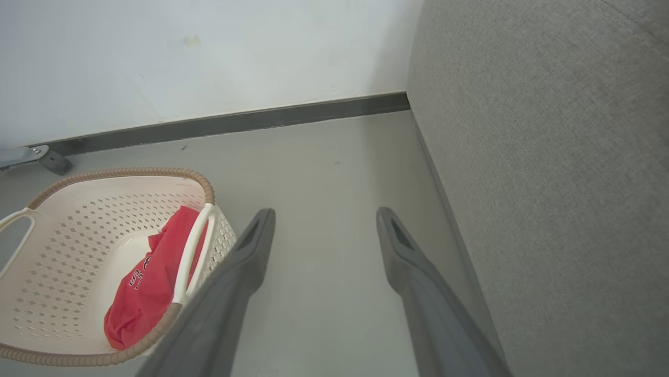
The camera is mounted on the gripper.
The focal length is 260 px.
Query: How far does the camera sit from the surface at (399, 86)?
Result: 548 mm
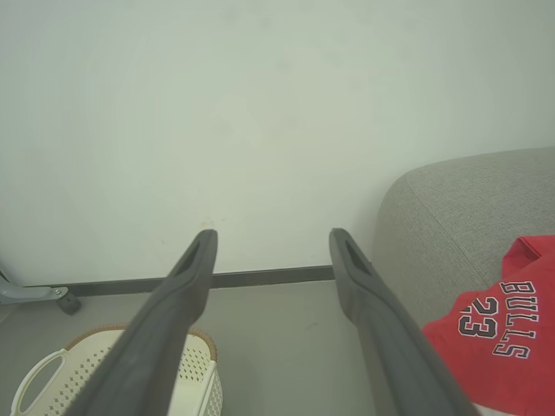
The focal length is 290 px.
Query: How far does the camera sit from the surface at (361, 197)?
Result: 623 mm
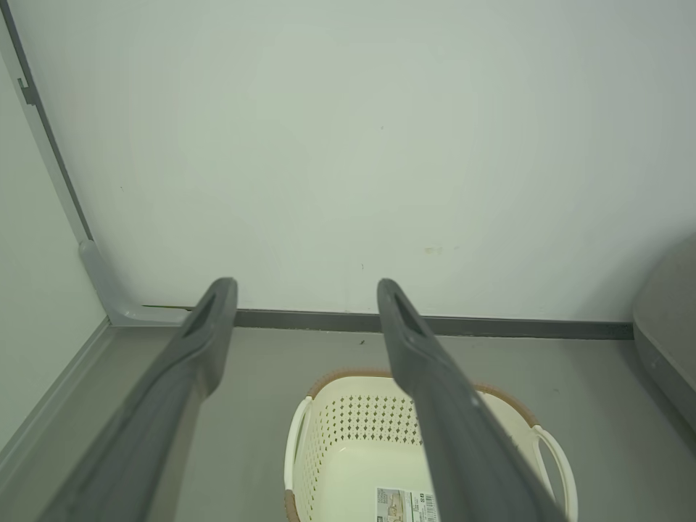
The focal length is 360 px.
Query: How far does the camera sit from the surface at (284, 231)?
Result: 671 mm
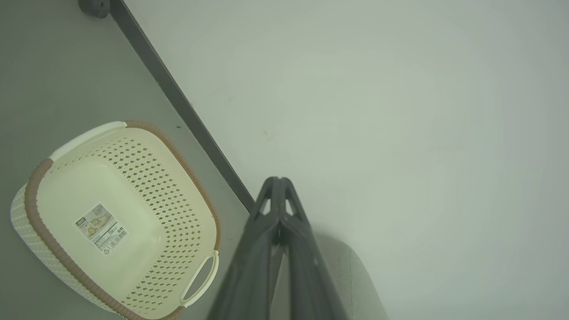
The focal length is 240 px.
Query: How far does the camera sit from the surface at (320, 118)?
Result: 615 mm
